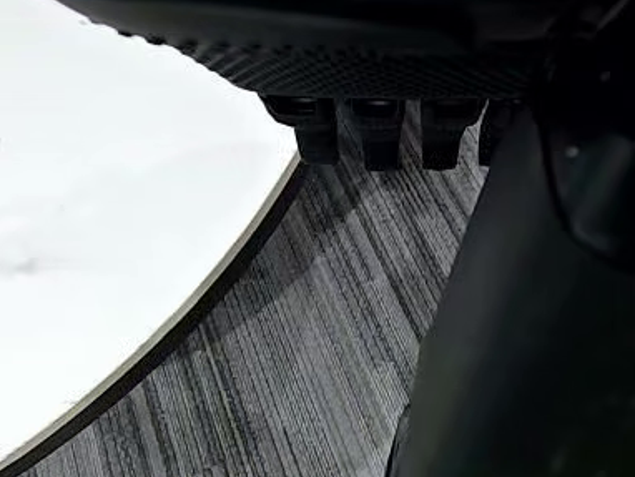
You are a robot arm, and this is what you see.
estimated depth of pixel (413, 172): 691 mm
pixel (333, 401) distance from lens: 626 mm
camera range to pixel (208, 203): 290 mm
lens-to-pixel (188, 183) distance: 297 mm
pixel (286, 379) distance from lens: 650 mm
